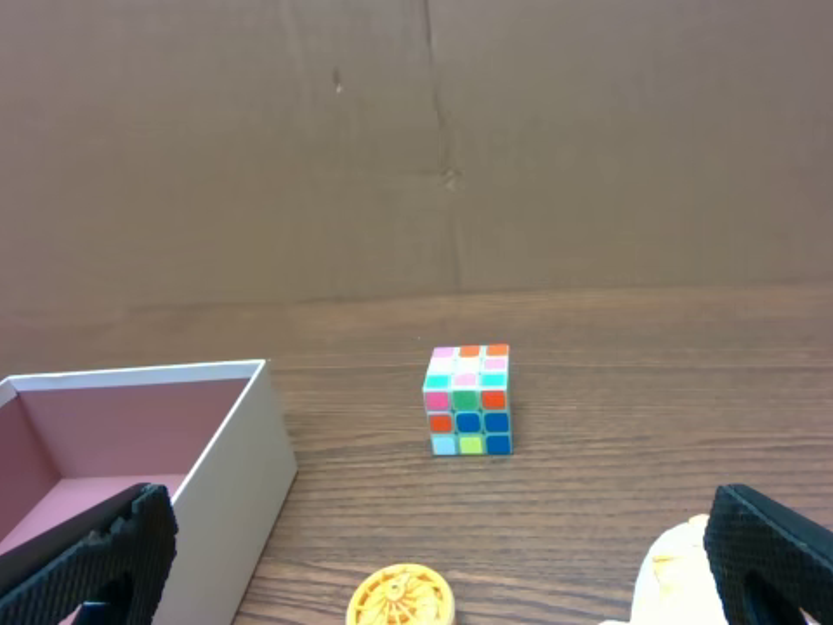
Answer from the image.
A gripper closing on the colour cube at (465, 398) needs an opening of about 5.6 centimeters.
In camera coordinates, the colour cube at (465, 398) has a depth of 36.9 centimeters.
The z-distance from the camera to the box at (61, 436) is 39.9 centimeters.
